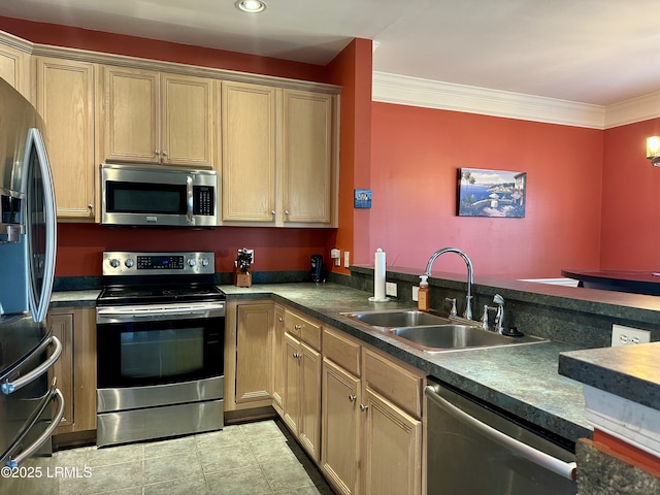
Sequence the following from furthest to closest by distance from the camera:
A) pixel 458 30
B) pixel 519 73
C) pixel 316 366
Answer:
pixel 519 73, pixel 458 30, pixel 316 366

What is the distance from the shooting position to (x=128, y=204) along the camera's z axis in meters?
2.96

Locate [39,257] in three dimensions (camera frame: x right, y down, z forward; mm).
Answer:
(-1137, 38, 1764)

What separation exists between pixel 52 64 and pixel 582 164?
501 centimetres

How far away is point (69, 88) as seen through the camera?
2.84 m

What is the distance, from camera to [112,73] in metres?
2.94

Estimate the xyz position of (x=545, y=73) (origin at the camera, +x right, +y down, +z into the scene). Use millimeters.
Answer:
(1892, -1529, 3961)

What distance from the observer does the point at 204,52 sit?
341 centimetres

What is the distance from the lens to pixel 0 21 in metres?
2.93

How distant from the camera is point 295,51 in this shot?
343 centimetres

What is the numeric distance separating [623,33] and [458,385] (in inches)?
124

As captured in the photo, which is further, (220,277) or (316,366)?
(220,277)

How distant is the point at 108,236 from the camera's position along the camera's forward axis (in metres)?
3.21

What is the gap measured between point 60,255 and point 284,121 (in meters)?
1.84

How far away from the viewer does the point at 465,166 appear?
4445 millimetres

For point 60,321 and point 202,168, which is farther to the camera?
point 202,168

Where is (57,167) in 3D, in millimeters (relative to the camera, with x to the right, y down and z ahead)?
(-1717, -503, 2834)

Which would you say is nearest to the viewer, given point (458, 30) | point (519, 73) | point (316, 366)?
point (316, 366)

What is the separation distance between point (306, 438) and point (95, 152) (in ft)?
7.28

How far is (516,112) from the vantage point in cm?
464

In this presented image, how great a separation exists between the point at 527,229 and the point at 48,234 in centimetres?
436

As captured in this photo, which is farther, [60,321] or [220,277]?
[220,277]

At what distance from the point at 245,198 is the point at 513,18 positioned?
7.06ft
